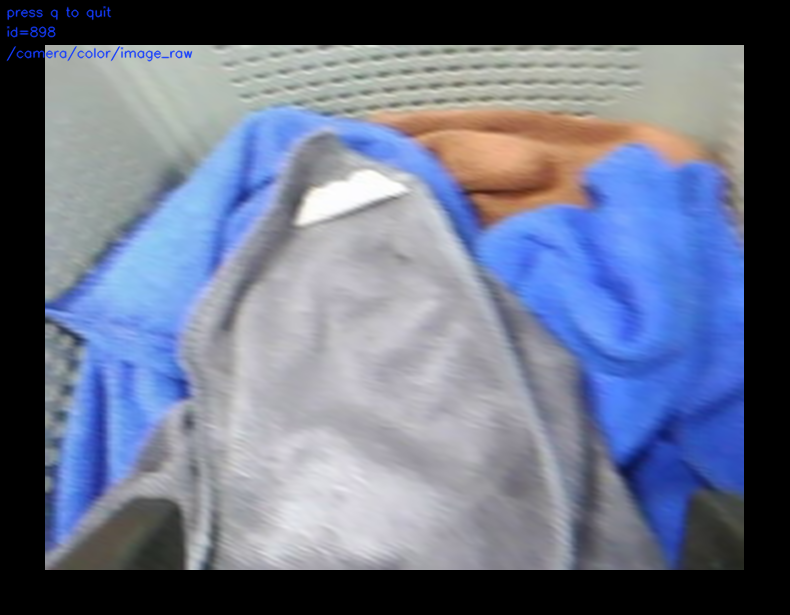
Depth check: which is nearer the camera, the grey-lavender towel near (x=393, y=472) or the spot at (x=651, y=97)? grey-lavender towel near (x=393, y=472)
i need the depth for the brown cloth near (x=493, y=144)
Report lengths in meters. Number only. 0.423
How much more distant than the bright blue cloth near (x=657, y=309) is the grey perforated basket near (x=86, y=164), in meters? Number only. 0.065
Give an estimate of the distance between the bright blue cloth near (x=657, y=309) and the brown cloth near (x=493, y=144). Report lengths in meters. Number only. 0.130
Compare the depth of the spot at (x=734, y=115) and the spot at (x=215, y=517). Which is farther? spot at (x=734, y=115)
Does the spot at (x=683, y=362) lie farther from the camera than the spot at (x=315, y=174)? No
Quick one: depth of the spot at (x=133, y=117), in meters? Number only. 0.413
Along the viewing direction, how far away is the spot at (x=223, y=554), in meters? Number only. 0.293
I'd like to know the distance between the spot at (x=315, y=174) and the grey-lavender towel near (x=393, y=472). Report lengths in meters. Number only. 0.136
